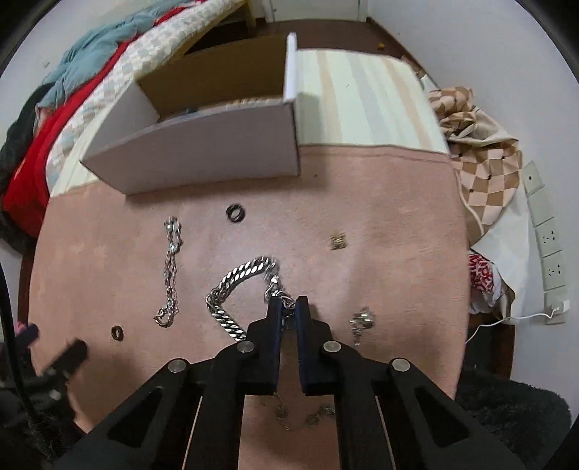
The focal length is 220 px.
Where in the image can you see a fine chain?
(362, 322)

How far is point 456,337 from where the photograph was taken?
11.5cm

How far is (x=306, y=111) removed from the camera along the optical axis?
0.608 ft

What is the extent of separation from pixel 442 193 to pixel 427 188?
0.051ft

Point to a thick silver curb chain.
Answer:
(242, 273)

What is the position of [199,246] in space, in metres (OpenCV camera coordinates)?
(-0.065, 0.001, 0.155)

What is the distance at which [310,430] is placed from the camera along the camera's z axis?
0.109 m

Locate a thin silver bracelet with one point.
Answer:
[171,268]

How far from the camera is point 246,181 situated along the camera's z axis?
16.6 centimetres

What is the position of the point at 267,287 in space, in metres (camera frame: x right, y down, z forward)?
(-0.013, 0.027, 0.140)

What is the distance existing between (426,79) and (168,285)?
2.961 feet

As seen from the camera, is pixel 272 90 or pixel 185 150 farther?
pixel 272 90

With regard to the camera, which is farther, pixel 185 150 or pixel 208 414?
pixel 185 150

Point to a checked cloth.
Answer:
[485, 156]

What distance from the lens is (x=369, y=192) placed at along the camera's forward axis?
0.502ft

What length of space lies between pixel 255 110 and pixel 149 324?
165 mm

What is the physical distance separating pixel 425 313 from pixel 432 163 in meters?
0.127

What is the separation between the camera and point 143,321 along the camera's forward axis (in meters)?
0.141

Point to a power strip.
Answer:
(546,235)

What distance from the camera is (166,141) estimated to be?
0.118 metres

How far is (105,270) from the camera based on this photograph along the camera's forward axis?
159mm

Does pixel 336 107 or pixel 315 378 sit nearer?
pixel 315 378

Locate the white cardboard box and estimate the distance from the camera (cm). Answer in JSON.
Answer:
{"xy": [203, 156], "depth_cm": 13.8}
